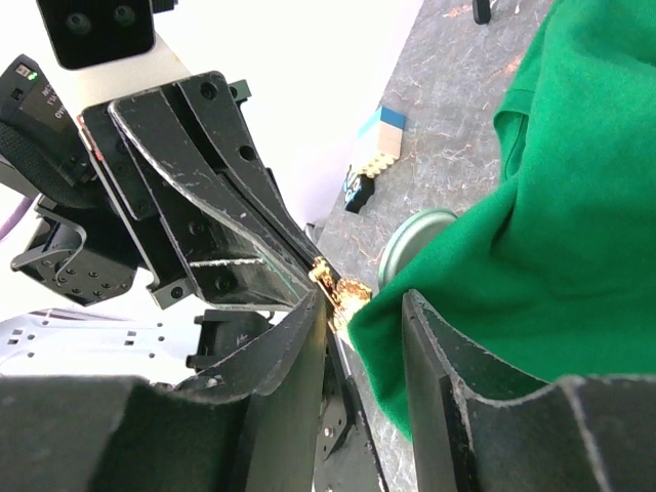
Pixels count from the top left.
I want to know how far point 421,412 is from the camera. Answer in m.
0.094 metres.

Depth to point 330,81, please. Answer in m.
0.653 metres.

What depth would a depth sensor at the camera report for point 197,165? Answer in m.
0.190 metres.

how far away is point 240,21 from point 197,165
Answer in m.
0.493 metres.

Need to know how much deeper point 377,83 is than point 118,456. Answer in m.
0.602 metres.

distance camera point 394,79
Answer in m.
0.583 metres.

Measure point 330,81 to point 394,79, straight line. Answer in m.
0.111 metres.

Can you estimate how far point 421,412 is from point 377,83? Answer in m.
0.608 metres.

